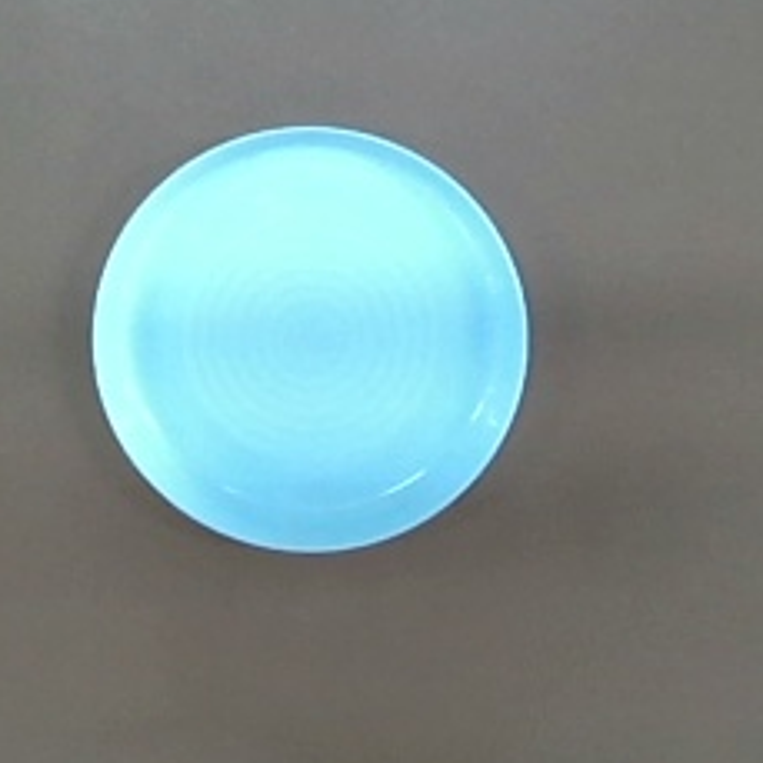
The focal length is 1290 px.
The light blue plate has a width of 18 centimeters.
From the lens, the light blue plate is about 56 centimeters away.
